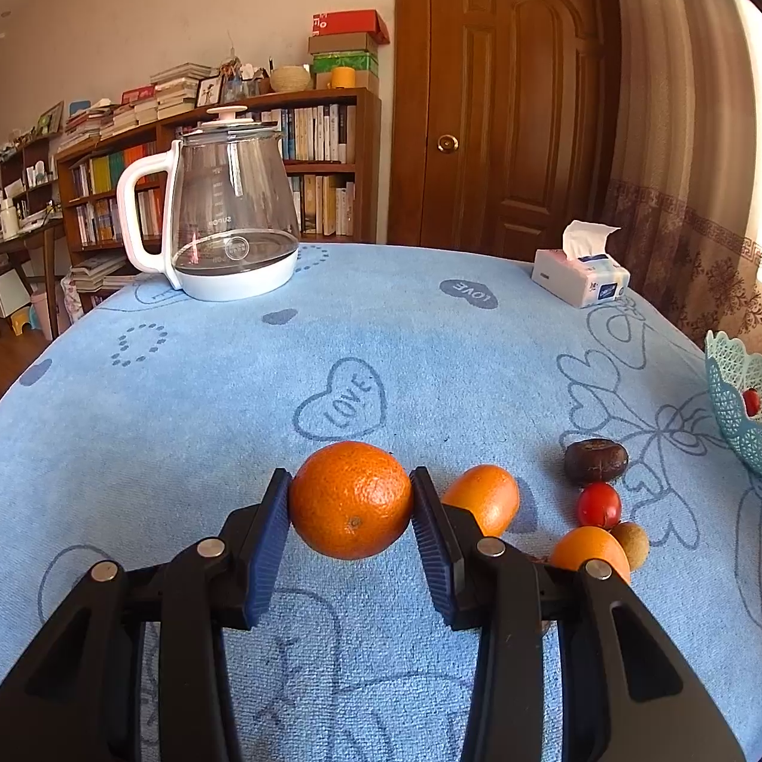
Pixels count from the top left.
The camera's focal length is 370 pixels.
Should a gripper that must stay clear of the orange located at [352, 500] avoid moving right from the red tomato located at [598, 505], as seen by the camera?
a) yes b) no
b
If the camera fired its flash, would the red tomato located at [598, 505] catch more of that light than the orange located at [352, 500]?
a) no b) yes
a
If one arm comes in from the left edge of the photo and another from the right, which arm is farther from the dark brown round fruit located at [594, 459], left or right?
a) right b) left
b
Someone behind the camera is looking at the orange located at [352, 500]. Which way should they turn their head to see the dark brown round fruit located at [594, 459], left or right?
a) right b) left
a
